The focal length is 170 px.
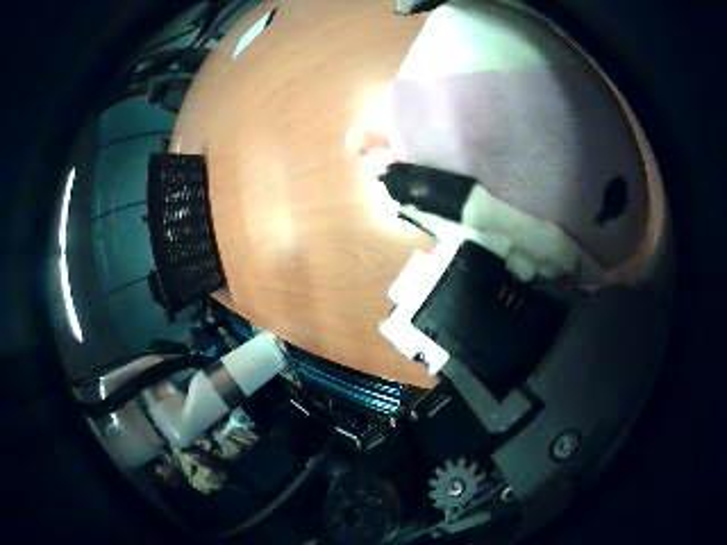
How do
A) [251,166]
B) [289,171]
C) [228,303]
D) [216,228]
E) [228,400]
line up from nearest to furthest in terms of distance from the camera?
[289,171] → [251,166] → [228,400] → [216,228] → [228,303]

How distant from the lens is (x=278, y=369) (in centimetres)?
31.7

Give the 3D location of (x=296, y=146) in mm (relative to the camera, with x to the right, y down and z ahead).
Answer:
(-59, -114, 133)

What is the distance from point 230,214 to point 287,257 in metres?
0.156

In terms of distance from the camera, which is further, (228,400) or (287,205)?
(228,400)

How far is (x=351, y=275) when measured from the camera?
14.8 centimetres

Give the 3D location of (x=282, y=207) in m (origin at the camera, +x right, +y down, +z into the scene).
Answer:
(-0.080, -0.063, 0.164)

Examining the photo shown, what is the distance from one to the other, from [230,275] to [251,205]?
0.615ft

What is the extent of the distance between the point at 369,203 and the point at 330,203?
0.035 m

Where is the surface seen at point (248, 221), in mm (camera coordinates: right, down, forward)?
(-152, -63, 205)

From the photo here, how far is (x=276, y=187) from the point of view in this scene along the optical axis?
0.161 meters

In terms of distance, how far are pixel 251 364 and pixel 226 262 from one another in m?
0.211

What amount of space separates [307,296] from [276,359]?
23.8 centimetres

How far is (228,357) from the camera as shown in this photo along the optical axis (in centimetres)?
26.2

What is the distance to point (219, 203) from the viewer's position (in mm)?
245

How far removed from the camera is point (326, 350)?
0.669 feet

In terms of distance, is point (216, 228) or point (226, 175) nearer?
point (226, 175)

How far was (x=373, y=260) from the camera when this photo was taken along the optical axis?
133 millimetres

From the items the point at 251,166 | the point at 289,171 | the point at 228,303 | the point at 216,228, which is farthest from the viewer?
the point at 228,303

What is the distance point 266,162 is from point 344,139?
0.343ft

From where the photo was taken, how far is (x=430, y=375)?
5.51 inches

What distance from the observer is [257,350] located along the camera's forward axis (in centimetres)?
29.9

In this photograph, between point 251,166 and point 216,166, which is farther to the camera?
point 216,166
